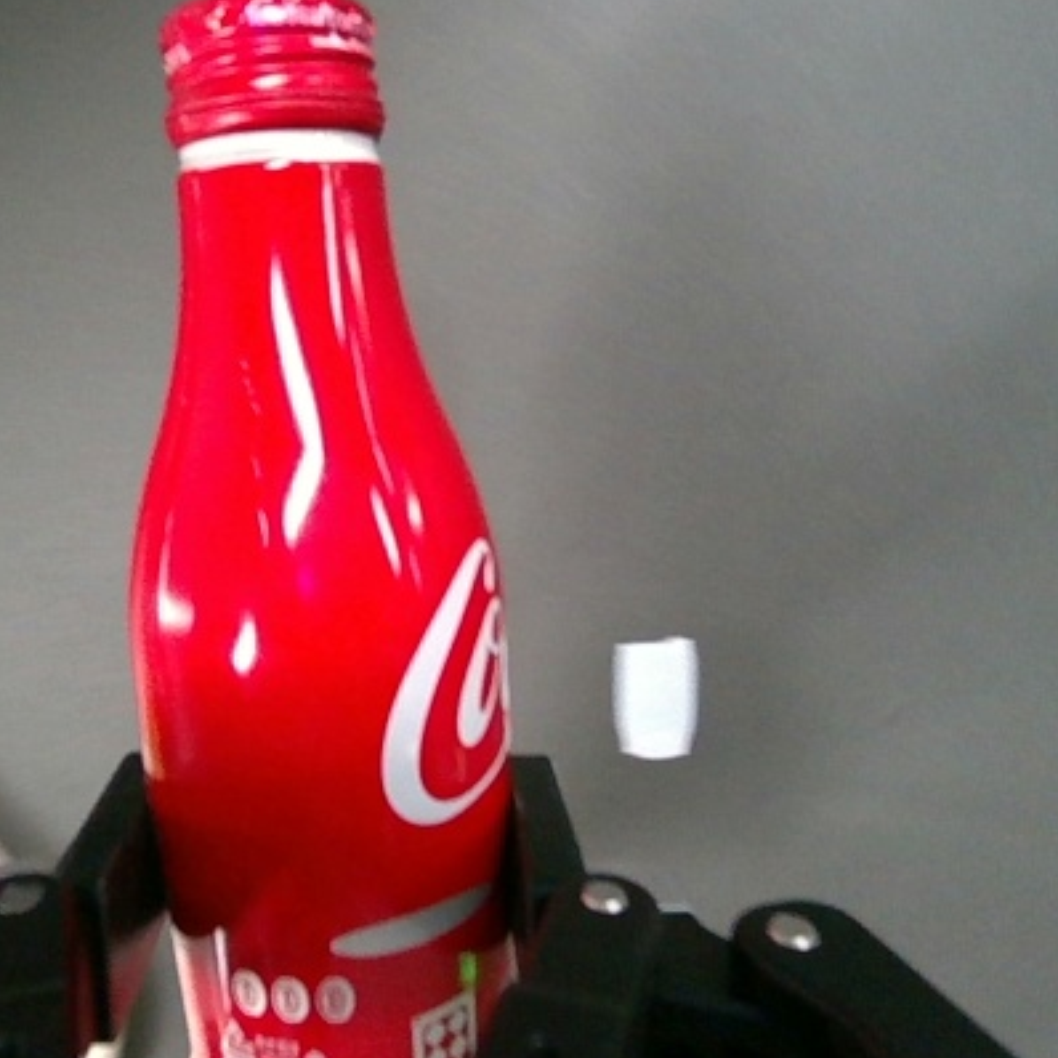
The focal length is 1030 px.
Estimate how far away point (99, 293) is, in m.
0.266
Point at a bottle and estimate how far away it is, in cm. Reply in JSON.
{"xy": [315, 586], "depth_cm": 11.1}
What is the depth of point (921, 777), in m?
0.244
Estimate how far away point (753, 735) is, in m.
0.249
